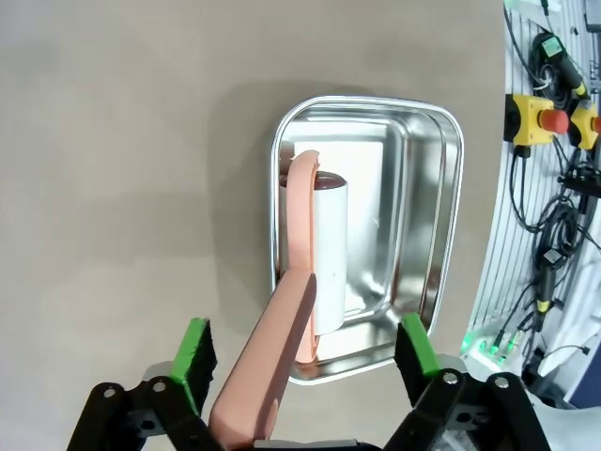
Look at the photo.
Please give distance of the pink handle at (283,349) from the lint roller at (331,246). Report lengths in centimetres. -> 8.4
Checking: how far is the lint roller at (331,246) from my camera right now in centimetres? -> 19.7
The spot at pixel (95,424) closer than 17 cm to the lens? Yes or no? -> yes
Quick one: depth of the spot at pixel (478,191) in centimetres? -> 29.1
